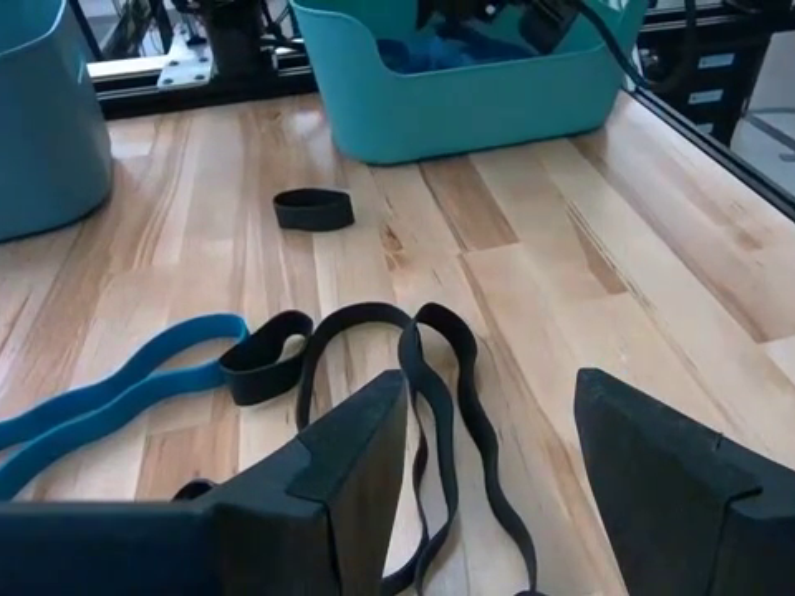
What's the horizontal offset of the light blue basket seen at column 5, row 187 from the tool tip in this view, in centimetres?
left 29.8 cm
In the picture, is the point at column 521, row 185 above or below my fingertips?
above
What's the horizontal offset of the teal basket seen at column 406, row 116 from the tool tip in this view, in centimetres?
left 4.3 cm
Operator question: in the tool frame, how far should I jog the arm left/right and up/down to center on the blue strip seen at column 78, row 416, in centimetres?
left 18.9 cm, then down 8.3 cm
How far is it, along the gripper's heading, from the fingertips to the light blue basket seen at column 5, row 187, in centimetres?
25.0 cm
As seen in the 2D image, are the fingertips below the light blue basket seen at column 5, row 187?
yes
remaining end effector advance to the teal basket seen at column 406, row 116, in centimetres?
32.1 cm
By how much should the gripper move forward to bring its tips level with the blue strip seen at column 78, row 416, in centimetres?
12.5 cm
